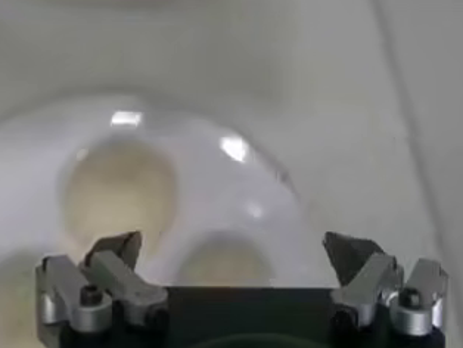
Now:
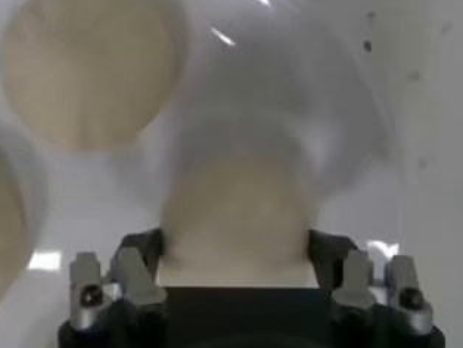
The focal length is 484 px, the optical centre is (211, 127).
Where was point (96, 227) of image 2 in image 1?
[157, 266]
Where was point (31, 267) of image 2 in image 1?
hidden
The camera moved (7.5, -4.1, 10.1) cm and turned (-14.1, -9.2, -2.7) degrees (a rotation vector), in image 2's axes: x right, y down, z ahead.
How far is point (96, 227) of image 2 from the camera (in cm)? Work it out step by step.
Same point in image 1: (157, 266)
Lens distortion: small
Corrected for the turn = (157, 266) rotated by (14.1, 9.2, 2.7) degrees = (232, 142)
Disparity in x = 232 − 96 = 136 px
Pixels from centre = 232 − 211 = 21 px
Depth = (focal length × move right − pixels from centre × move ahead) / disparity = (484 × 7.5 − 21 × 10.1) / 136 = (3630 − 212.1) / 136 = 3417.9 / 136 = 25.1 cm
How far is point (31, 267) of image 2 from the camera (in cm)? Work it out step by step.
Same point in image 1: hidden, so can't triangulate
Depth ≈ 24.8 cm
